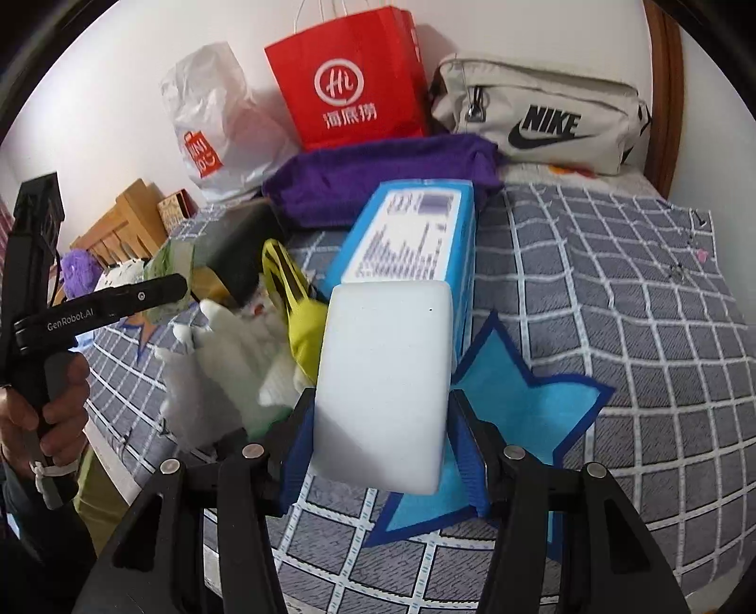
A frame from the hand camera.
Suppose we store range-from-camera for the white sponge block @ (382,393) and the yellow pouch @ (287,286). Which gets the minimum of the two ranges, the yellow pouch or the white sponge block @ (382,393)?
The white sponge block
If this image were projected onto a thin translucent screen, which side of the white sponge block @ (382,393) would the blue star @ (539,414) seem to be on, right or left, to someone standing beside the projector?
Right
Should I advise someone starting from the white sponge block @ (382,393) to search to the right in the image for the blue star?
Yes
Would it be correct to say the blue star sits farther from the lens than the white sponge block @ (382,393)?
Yes
